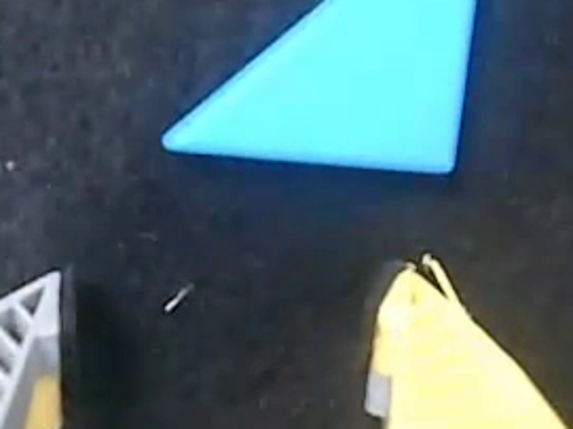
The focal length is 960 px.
the blue triangle located at 366,68 camera distance ... 13.4cm.
3D dist the blue triangle located at 366,68 to the spot at pixel 297,136 ... 1.3cm.
measured distance the spot at pixel 426,51 to the spot at pixel 94,250 ... 5.3cm.
est. distance the spot at pixel 309,165 to the spot at pixel 146,379 ... 3.9cm.
distance the spot at pixel 146,260 to the spot at pixel 9,47 ... 3.6cm.
